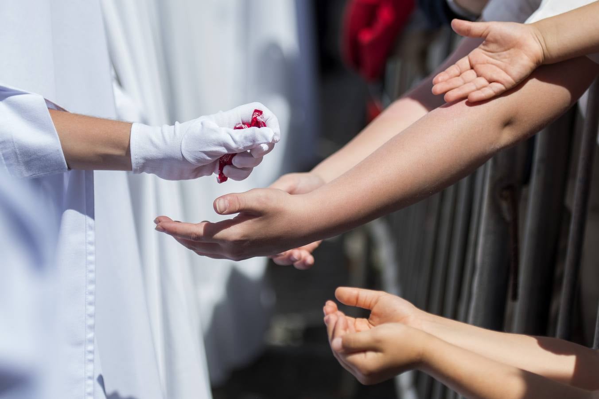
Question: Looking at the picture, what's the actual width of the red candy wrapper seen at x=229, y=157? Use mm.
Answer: 27 mm.

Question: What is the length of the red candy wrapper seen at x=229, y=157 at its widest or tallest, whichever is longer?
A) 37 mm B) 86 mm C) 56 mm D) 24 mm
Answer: B

